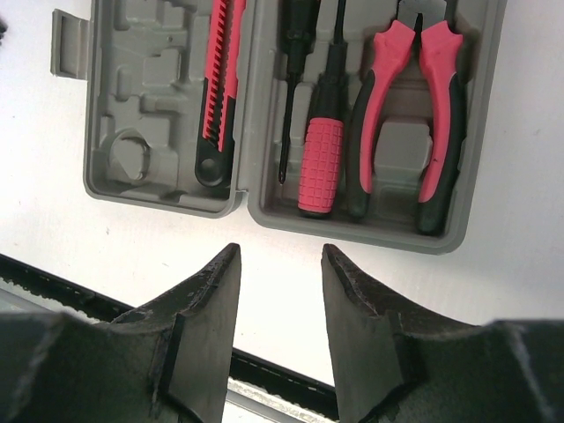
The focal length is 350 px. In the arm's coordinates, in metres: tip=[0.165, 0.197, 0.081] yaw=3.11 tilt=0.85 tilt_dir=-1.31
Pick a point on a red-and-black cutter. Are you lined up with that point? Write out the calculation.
Red-and-black cutter: at (216, 143)
Going straight down, the gripper lands at: (308, 233)
Gap right in the image ≈ -0.062 m
Gap up in the image ≈ 0.053 m
Image right, in the arm's axes = (cos(yaw), sin(yaw)) = (cos(3.11), sin(3.11)) = (-1.000, 0.032)
Image up, in the arm's axes = (-sin(yaw), cos(yaw)) = (-0.032, -1.000)
Move = gap right * image right + gap up * image up = -0.062 * (-1.000, 0.032) + 0.053 * (-0.032, -1.000) = (0.060, -0.055) m
New position = tip + move = (0.165, 0.197) + (0.060, -0.055) = (0.225, 0.142) m
Length of the move = sqrt(0.060^2 + (-0.055)^2) = 0.081 m
Lined up (within 0.02 m)? 0.081 >= 0.02, so no
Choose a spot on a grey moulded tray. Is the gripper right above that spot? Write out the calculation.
Grey moulded tray: at (139, 50)
Going straight down, the gripper lands at: (308, 233)
Gap right in the image ≈ -0.127 m
Gap up in the image ≈ 0.121 m
Image right, in the arm's axes = (cos(yaw), sin(yaw)) = (cos(3.11), sin(3.11)) = (-1.000, 0.032)
Image up, in the arm's axes = (-sin(yaw), cos(yaw)) = (-0.032, -1.000)
Move = gap right * image right + gap up * image up = -0.127 * (-1.000, 0.032) + 0.121 * (-0.032, -1.000) = (0.123, -0.125) m
New position = tip + move = (0.165, 0.197) + (0.123, -0.125) = (0.288, 0.072) m
Length of the move = sqrt(0.123^2 + (-0.125)^2) = 0.175 m
Lined up (within 0.02 m)? 0.175 >= 0.02, so no
